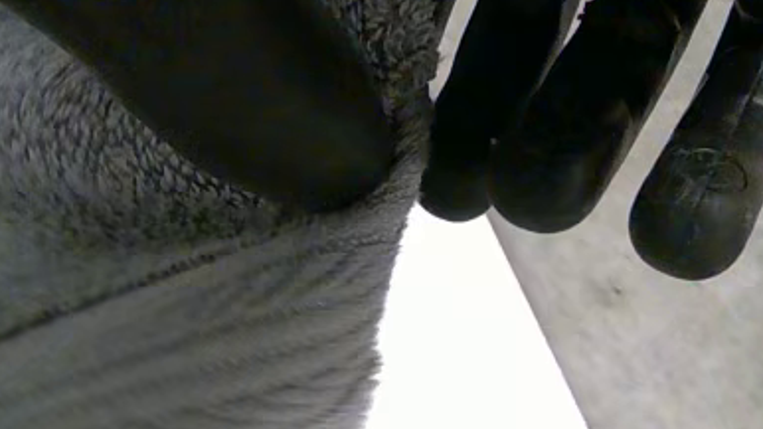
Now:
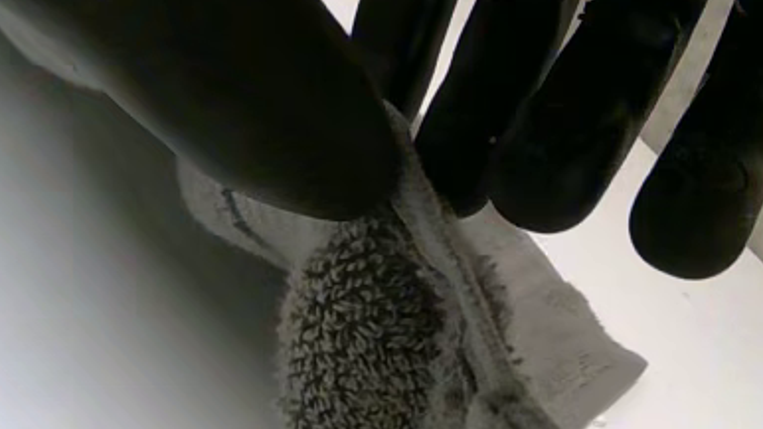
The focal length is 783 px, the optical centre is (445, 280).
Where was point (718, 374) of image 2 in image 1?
out of view
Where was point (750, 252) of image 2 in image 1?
out of view
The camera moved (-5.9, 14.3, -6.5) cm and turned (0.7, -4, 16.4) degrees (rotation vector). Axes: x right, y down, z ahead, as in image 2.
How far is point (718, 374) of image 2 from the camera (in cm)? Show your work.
Same point in image 1: out of view, so can't triangulate
Depth ≈ 50.8 cm
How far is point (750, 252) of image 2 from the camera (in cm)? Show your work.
Same point in image 1: out of view, so can't triangulate
Depth ≈ 71.5 cm
